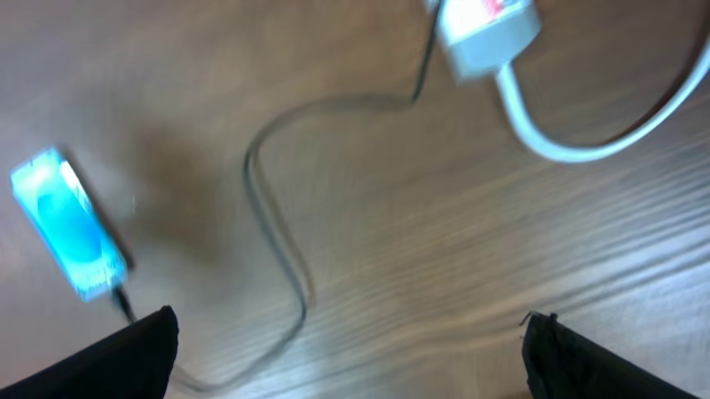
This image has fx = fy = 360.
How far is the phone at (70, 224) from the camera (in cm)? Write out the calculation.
Real size ≈ 15.5 cm
Opposite edges: (30, 161), (112, 289)
Size in pixels = sqrt((112 - 30)^2 + (289 - 161)^2) = 152 px
Distance = focal length * real size / size in pixels = 360 * 15.5 / 152 = 36.7 cm
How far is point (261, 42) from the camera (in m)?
0.327
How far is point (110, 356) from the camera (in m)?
0.069
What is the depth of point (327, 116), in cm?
33.1
